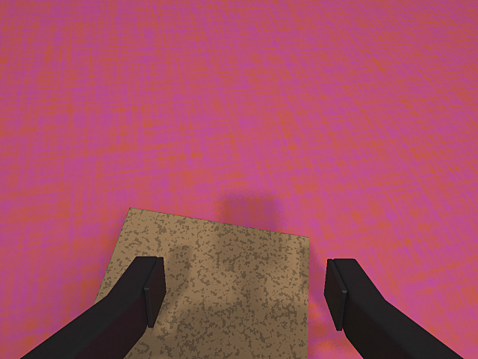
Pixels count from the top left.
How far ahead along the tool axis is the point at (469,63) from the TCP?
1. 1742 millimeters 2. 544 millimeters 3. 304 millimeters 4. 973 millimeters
3
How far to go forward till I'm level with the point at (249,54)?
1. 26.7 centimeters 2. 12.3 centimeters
1
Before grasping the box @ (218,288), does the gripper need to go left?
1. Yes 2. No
1
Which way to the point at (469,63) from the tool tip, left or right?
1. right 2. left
1
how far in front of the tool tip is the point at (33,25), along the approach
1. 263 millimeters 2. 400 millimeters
1
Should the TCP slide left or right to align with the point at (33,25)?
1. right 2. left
2
